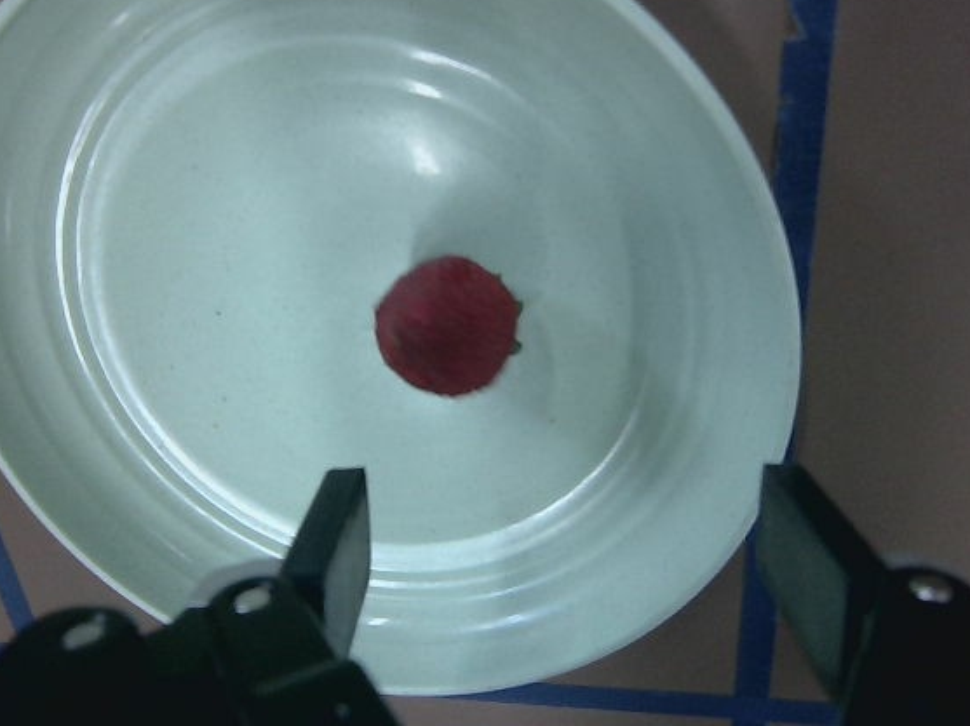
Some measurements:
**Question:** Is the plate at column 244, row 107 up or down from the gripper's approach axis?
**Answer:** Move the gripper up.

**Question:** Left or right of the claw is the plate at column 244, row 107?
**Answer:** The plate lies to the gripper's left.

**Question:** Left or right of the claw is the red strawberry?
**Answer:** The red strawberry lies to the gripper's left.

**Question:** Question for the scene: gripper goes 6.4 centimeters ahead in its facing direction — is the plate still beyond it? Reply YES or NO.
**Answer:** NO.

